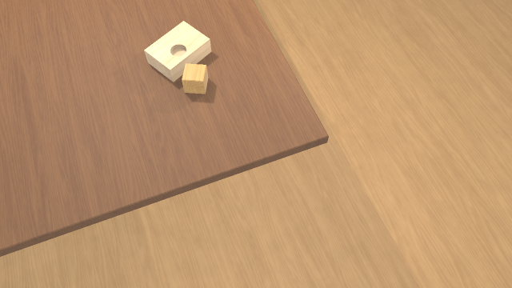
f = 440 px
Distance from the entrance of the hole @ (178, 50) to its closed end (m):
0.015 meters
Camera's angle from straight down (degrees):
31°
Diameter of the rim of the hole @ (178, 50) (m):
0.038 meters
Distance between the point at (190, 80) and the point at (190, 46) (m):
0.103 meters
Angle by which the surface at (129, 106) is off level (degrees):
0°
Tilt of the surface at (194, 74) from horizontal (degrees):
0°
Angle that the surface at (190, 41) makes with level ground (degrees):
0°
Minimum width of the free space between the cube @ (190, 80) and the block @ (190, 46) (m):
0.014 meters
